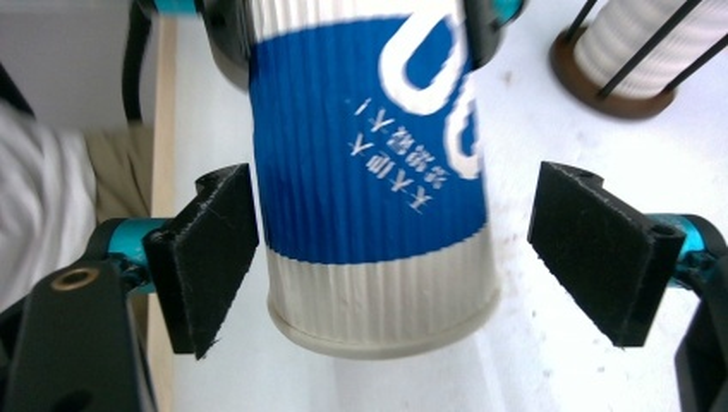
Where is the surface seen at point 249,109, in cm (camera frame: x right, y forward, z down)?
(-8.1, 26.4, -6.8)

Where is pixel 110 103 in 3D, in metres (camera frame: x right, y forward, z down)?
(-0.648, 0.948, -0.260)

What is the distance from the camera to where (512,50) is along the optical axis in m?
0.328

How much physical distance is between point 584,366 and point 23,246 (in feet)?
1.167

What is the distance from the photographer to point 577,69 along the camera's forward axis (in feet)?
1.011

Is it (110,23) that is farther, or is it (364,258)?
(110,23)

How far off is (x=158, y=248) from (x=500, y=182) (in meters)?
0.233

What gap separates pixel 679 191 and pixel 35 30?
1469 mm

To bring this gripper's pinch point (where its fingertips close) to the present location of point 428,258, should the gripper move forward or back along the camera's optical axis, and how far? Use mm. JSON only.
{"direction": "back", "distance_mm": 26}

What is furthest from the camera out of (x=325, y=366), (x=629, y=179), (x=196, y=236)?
(x=629, y=179)

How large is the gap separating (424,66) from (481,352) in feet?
0.565

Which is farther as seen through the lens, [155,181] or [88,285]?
[155,181]

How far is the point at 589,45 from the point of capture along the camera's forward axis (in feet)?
0.988

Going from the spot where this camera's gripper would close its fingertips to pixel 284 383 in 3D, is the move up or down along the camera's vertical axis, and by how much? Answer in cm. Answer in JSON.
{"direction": "down", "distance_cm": 8.3}

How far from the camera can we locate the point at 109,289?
6.2cm

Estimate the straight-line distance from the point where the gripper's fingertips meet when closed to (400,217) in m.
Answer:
0.028

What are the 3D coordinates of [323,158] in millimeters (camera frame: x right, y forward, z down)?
(-9, 84, -10)

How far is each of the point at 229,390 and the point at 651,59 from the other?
1.149 ft

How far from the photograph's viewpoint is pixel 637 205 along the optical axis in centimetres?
26.4

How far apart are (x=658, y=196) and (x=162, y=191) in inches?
13.43

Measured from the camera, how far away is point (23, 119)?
0.315 metres

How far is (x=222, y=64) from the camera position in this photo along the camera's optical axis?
0.308 ft

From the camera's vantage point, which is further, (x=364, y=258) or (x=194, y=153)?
(x=194, y=153)

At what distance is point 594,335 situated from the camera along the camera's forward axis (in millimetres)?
216

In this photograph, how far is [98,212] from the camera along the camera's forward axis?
11.40 inches

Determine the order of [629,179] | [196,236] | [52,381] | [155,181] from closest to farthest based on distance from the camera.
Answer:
[52,381] → [196,236] → [155,181] → [629,179]

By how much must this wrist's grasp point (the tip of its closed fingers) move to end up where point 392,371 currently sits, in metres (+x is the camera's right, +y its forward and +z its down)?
(0.006, 0.082, 0.080)
